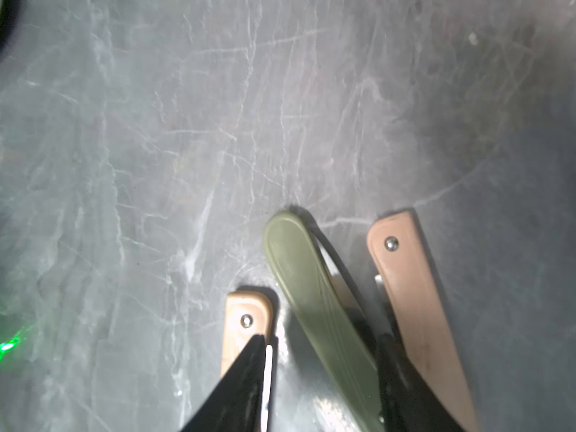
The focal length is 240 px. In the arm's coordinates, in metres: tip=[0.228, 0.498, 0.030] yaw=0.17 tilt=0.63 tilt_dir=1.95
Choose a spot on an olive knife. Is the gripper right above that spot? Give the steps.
Olive knife: pixel (312, 291)
Spot straight below the gripper: (317, 340)
Gap right in the image ≈ -0.002 m
Gap up in the image ≈ 0.019 m
Image right, in the arm's axes = (cos(yaw), sin(yaw)) = (cos(0.17), sin(0.17)) = (0.986, 0.169)
Image up, in the arm's axes = (-sin(yaw), cos(yaw)) = (-0.169, 0.986)
Move = gap right × image right + gap up × image up = -0.002 × (0.986, 0.169) + 0.019 × (-0.169, 0.986) = (-0.005, 0.018) m
Target = tip + move = (0.228, 0.498) + (-0.005, 0.018) = (0.223, 0.516) m
Length of the move = √((-0.005)² + 0.018²) = 0.019 m
Lined up (within 0.02 m)? 0.019 < 0.02, so yes
